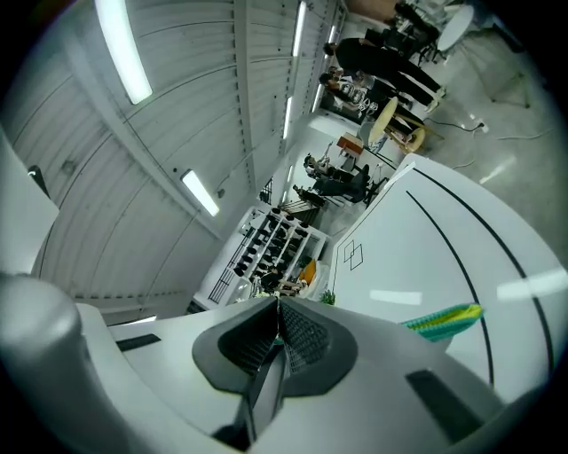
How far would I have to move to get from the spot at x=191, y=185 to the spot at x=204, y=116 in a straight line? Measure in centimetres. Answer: roughly 106.7 cm
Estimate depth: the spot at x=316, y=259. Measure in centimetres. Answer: roughly 319.7 cm
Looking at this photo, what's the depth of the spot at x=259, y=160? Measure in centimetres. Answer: roughly 372.9 cm
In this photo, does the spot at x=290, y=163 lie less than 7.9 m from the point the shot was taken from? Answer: yes
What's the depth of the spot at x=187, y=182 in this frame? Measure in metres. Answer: roughly 1.491 m
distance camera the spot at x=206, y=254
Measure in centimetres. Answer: roughly 353.8 cm
